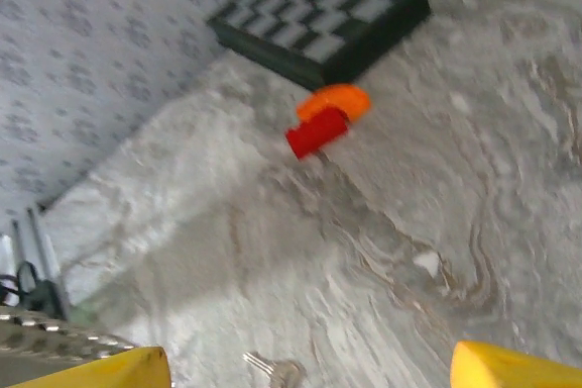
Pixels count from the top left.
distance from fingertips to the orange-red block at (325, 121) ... 0.36 metres
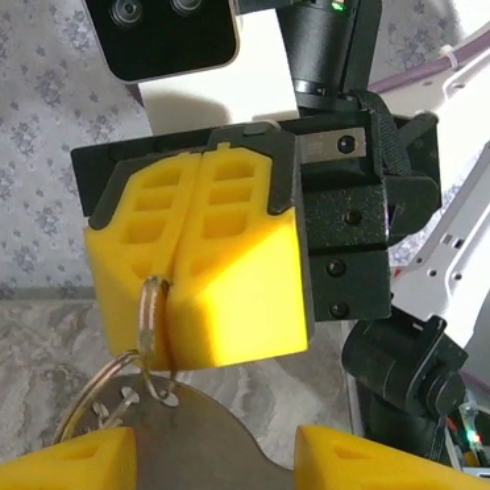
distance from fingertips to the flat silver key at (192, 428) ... 0.01 metres
